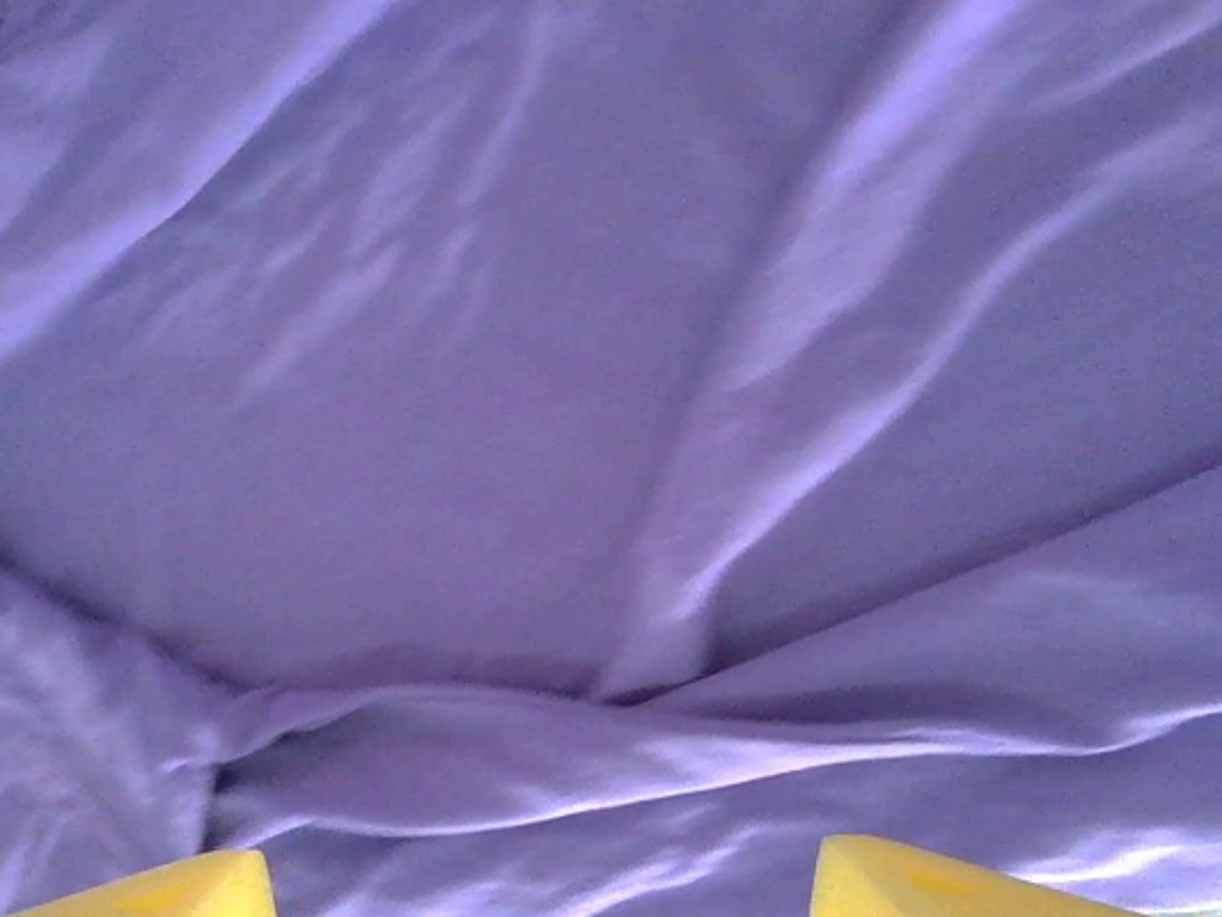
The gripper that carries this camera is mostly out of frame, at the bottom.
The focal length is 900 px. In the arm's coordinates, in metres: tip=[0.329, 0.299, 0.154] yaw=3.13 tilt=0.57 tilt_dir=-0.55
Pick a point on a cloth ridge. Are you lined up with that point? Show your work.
Cloth ridge: pixel (544, 764)
Spot straight below the gripper: (821, 603)
Offset right in the image ≈ -0.064 m
Offset up in the image ≈ -0.044 m
Image right, in the arm's axes = (cos(yaw), sin(yaw)) = (cos(3.13), sin(3.13)) = (-1.000, 0.012)
Image up, in the arm's axes = (-sin(yaw), cos(yaw)) = (-0.012, -1.000)
Move = offset right * image right + offset up * image up = -0.064 * (-1.000, 0.012) + (-0.044) * (-0.012, -1.000) = (0.065, 0.043) m
Goal = tip + move = (0.329, 0.299) + (0.065, 0.043) = (0.394, 0.342) m
Length of the move = sqrt(0.065^2 + 0.043^2) = 0.078 m
Lined up (within 0.02 m)? 0.078 >= 0.02, so no
